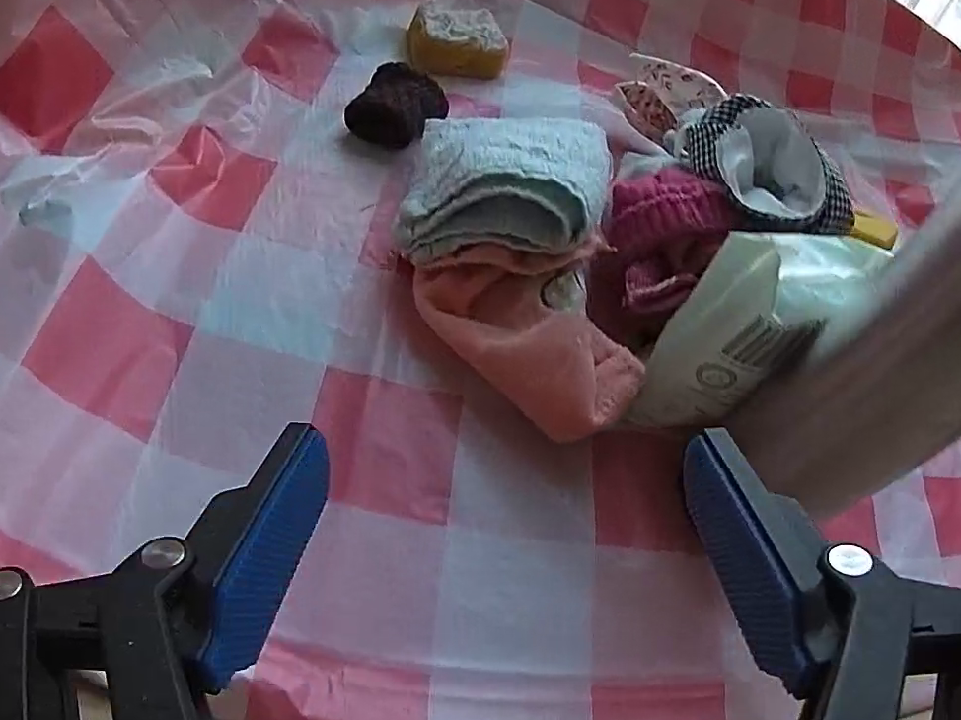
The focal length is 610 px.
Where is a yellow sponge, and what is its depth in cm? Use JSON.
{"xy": [459, 39], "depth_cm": 38.4}
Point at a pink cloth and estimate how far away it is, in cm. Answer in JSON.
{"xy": [536, 353], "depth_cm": 22.8}
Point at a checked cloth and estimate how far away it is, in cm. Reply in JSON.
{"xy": [773, 156], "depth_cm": 26.9}
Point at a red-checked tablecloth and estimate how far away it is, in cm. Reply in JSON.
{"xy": [141, 304], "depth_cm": 21.3}
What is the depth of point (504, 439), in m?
0.235
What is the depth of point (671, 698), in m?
0.178
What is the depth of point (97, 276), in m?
0.199
